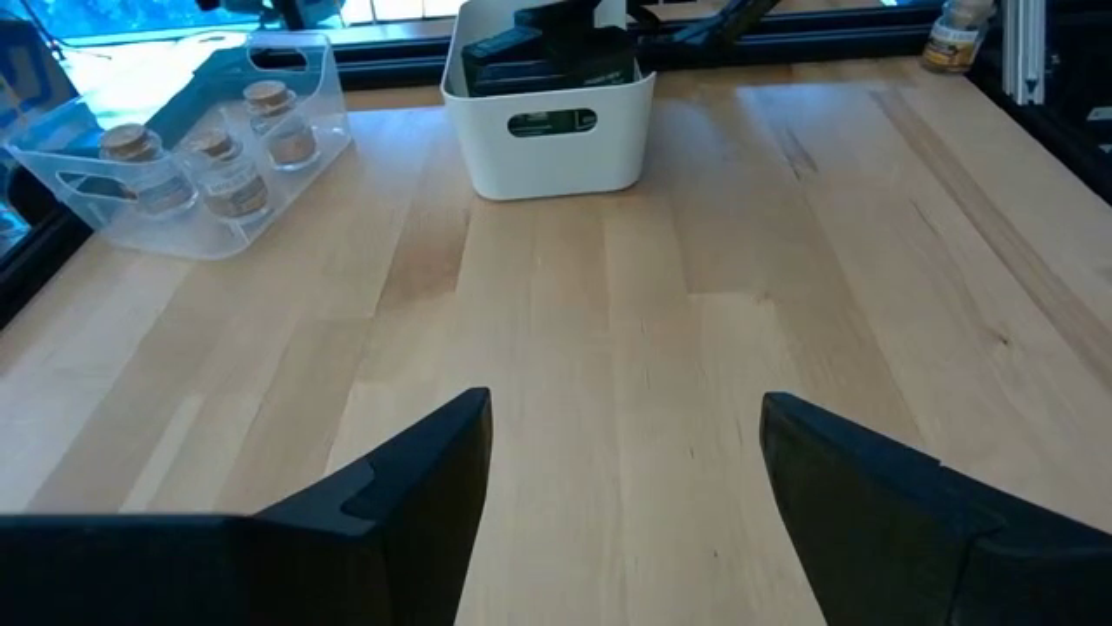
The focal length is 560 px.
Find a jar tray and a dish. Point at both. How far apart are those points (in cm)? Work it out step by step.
Jar tray: pixel (191, 157), depth ~ 36.8 cm
Dish: pixel (548, 105), depth ~ 34.9 cm
Gap across the image ~ 23.7 cm
Depth gap = 36.8 - 34.9 = 1.9 cm
Total distance = sqrt(gap across the image**2 + depth gap**2) = sqrt(23.7**2 + 1.9**2) = 23.8 cm
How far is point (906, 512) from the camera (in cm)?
6.6
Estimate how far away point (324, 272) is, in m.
0.370
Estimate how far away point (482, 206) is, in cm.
40.6
